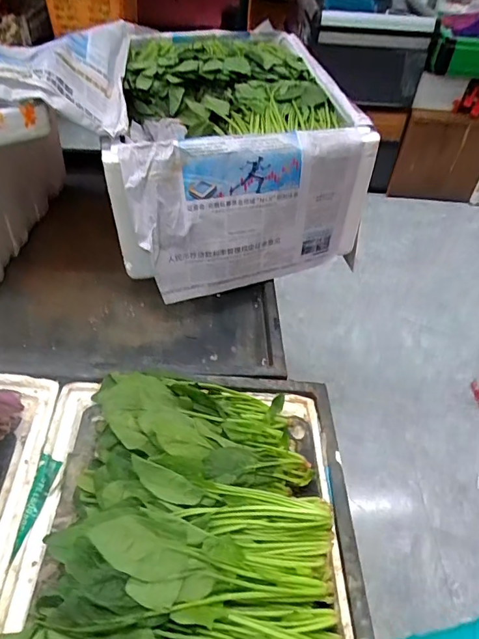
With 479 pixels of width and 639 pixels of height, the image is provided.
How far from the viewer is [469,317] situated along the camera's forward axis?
1.765m

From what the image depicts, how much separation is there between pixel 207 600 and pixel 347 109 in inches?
30.01

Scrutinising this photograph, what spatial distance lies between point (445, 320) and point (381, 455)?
2.131 ft

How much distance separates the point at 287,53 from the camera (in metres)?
1.022

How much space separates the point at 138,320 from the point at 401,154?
5.539 feet

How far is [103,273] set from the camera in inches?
35.93

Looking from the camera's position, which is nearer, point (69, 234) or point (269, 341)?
point (269, 341)

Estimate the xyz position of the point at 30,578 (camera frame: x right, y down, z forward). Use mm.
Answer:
(-225, 279, 500)

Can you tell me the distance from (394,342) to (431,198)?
0.938 m

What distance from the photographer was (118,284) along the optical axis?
35.20 inches

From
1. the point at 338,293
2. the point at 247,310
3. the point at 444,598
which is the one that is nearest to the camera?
the point at 247,310

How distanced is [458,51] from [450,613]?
1982 mm

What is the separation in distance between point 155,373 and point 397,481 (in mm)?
947

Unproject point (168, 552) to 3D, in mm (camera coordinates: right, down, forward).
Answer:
(-68, 225, 450)

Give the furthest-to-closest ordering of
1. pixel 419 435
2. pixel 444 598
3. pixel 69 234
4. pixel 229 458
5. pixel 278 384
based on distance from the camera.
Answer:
pixel 419 435 > pixel 444 598 > pixel 69 234 > pixel 278 384 > pixel 229 458

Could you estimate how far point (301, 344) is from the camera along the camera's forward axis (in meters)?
1.599

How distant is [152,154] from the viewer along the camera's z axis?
27.01 inches

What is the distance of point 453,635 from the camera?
0.359m

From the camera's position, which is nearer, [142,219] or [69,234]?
[142,219]

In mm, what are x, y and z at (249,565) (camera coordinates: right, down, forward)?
(10, 252, 476)

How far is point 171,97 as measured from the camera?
91.2 cm

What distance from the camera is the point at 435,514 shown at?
127.6 centimetres

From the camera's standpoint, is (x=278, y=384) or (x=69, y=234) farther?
(x=69, y=234)
